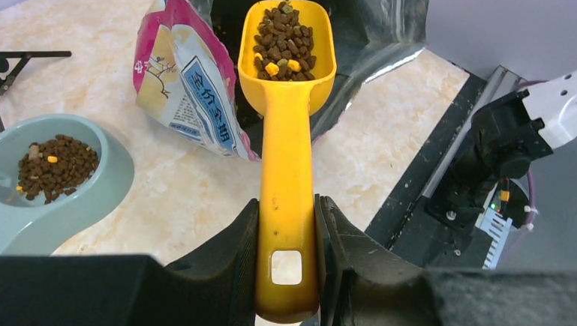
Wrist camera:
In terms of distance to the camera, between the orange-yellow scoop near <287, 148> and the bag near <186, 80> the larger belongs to the bag.
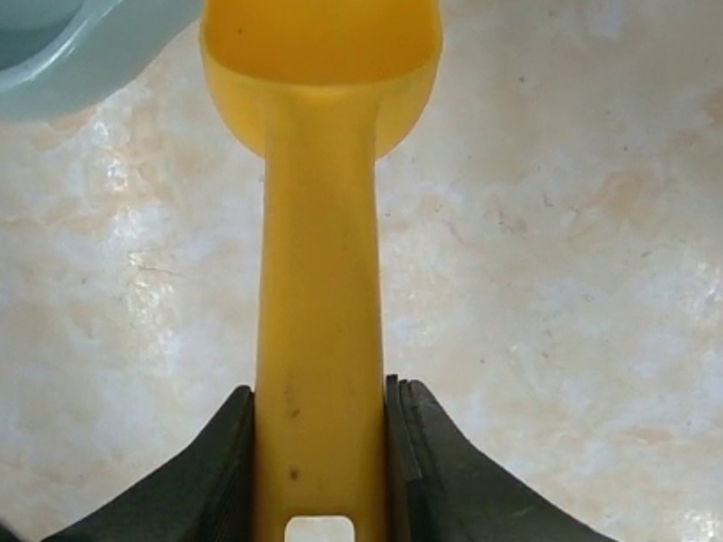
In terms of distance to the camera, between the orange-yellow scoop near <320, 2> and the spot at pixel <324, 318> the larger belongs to the orange-yellow scoop near <320, 2>.
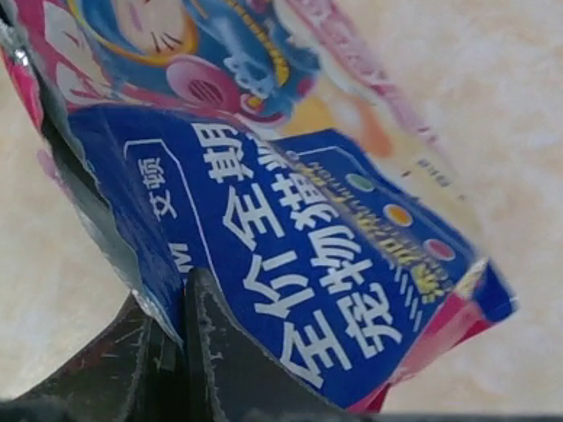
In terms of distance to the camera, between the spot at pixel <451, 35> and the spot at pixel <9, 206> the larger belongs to the spot at pixel <451, 35>.
